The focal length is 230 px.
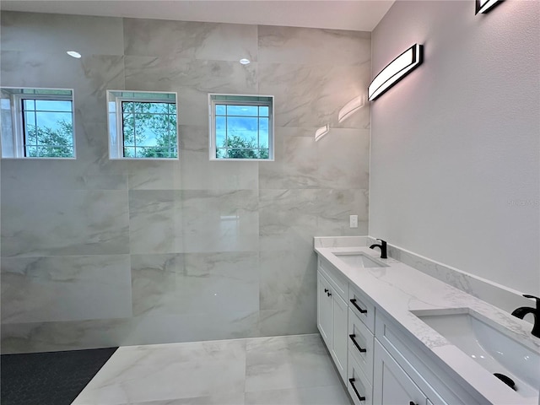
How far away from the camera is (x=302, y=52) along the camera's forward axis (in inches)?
85.6

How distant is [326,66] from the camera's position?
7.20ft

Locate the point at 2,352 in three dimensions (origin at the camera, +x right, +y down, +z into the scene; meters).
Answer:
(-2.39, 1.34, 2.08)

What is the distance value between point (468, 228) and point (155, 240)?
7.61 feet

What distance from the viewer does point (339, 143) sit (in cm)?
225

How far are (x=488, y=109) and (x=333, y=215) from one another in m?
1.36

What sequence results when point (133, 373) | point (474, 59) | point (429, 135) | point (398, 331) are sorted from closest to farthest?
point (398, 331) → point (474, 59) → point (429, 135) → point (133, 373)

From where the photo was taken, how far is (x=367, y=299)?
1257mm

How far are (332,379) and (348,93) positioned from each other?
2.46m

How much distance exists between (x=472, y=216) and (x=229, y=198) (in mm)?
1742

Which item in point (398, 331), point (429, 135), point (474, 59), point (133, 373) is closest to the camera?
point (398, 331)

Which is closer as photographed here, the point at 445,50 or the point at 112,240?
the point at 445,50

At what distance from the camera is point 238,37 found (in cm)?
212

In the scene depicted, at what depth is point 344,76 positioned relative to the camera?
2.22 meters

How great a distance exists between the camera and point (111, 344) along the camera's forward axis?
2162 mm

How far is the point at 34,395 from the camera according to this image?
1662 mm

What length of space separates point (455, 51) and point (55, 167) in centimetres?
307

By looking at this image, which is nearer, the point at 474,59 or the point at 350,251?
the point at 474,59

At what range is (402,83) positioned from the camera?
177 cm

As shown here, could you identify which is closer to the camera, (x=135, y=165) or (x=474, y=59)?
(x=474, y=59)

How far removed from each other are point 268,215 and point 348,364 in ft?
4.21

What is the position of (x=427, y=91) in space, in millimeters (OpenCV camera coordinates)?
(1038, -732, 1535)

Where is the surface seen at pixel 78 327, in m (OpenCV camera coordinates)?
(-1.75, 1.14, 2.12)
